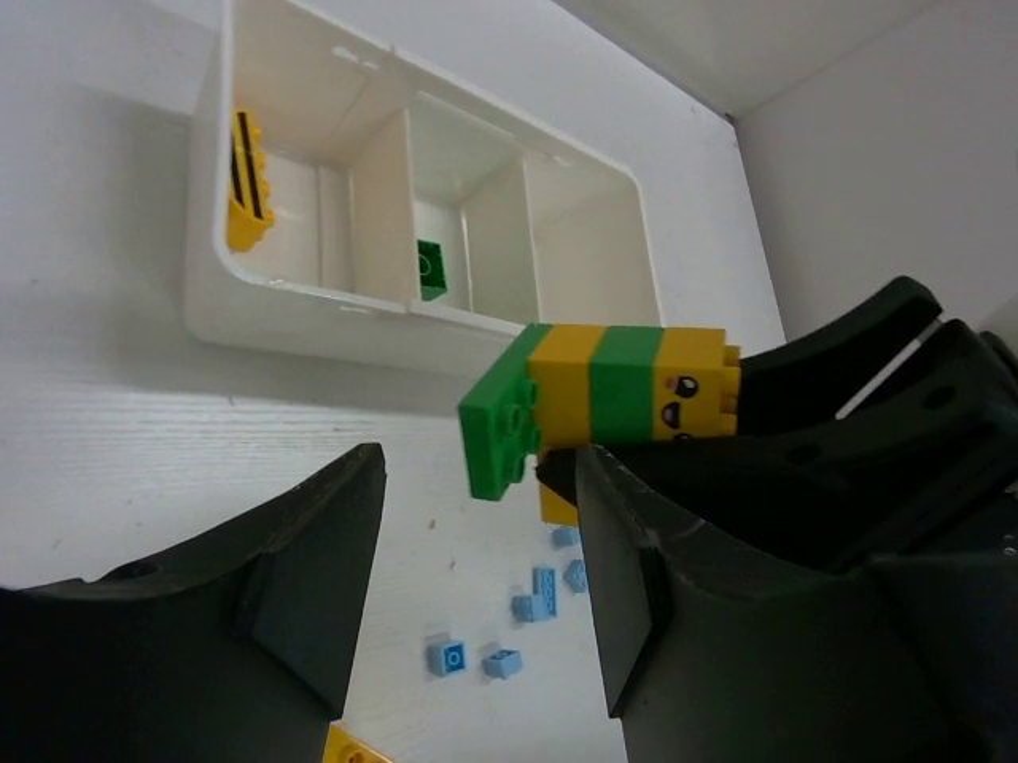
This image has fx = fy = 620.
Prompt: If a push sent the yellow lego @ column 248, row 215 sliding toward the green brick @ column 624, row 358, which direction would it head from the camera's viewpoint, right or left?
Response: right

Prompt: After a horizontal flip (left swapped with right), which half of the image would the yellow lego @ column 248, row 215 be in, left or right?
Response: right

